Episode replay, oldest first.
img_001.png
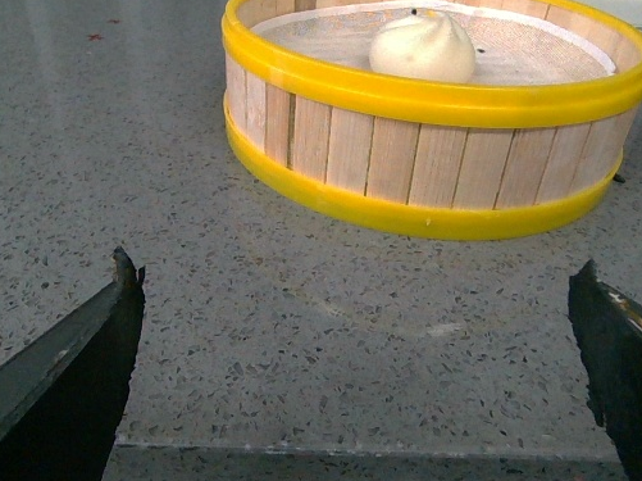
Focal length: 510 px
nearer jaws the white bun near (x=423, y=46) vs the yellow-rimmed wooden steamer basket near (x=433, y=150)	The yellow-rimmed wooden steamer basket
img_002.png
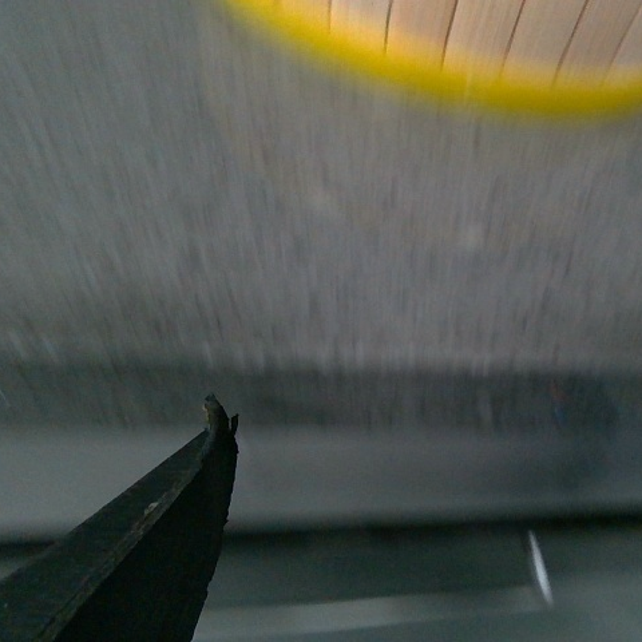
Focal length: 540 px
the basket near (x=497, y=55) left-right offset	Right: 2.3 centimeters
